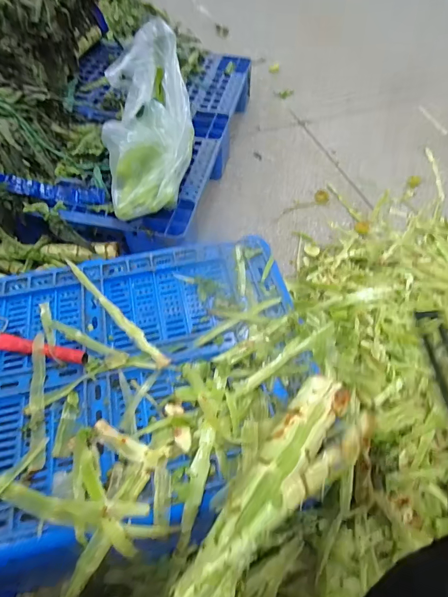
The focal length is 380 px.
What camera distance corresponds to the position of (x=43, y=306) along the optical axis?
0.573 m

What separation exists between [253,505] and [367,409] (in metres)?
0.334

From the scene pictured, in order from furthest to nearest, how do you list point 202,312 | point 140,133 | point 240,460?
point 140,133 → point 202,312 → point 240,460

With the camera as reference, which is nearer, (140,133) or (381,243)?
(140,133)

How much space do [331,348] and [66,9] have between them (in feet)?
4.275

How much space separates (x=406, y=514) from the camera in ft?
2.057

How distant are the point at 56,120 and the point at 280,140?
761 millimetres

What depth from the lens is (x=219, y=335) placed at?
53.6cm

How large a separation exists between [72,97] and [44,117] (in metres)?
0.255

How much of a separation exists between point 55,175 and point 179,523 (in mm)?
964

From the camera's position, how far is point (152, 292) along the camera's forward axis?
0.587 m

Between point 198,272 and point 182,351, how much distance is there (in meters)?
0.141

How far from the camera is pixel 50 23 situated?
1166 millimetres

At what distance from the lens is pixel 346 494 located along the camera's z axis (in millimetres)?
544

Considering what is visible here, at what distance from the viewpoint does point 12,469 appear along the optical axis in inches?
17.43

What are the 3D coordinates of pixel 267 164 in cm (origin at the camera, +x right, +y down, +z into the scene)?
(15.5, -47.2, 133.1)

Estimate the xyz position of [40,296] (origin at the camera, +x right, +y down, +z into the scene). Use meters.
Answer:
(-0.283, -0.003, 0.583)

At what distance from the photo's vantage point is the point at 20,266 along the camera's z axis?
1.026 metres

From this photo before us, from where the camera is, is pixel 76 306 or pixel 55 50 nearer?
pixel 76 306

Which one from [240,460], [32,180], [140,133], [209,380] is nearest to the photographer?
[240,460]

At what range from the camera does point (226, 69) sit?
56.69 inches

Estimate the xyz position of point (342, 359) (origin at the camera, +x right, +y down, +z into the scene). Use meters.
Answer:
(0.214, 0.111, 0.686)

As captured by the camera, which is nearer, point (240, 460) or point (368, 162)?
point (240, 460)
